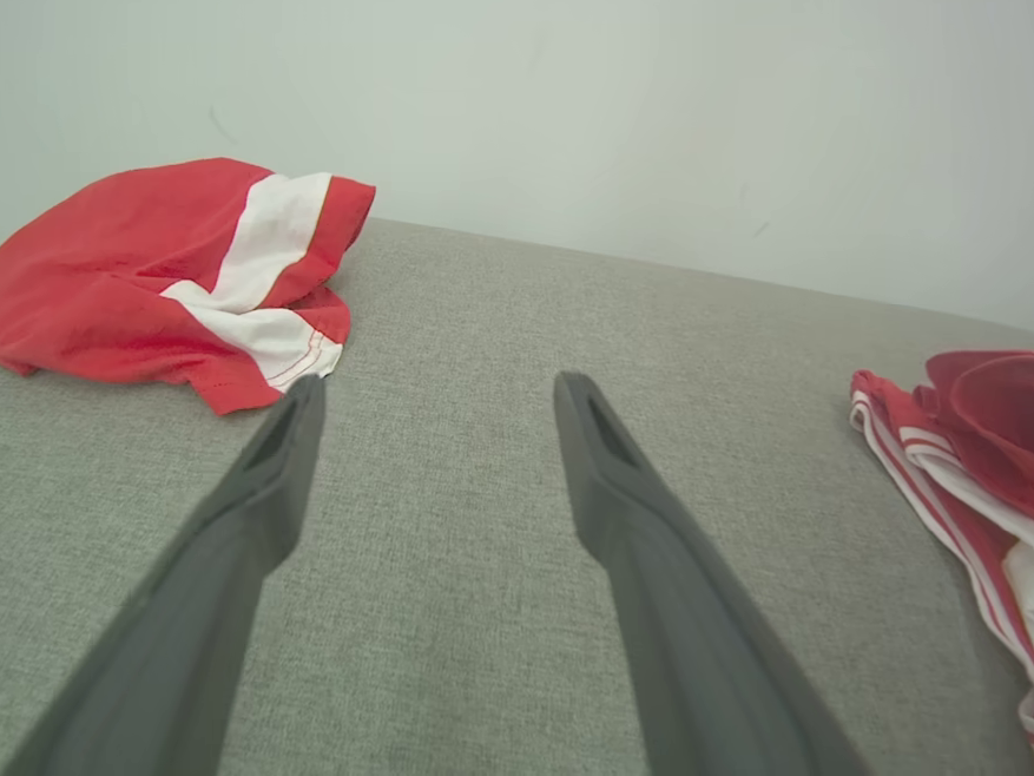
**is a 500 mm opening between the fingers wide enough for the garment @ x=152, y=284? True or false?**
True

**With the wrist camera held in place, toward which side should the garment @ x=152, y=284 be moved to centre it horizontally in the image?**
right

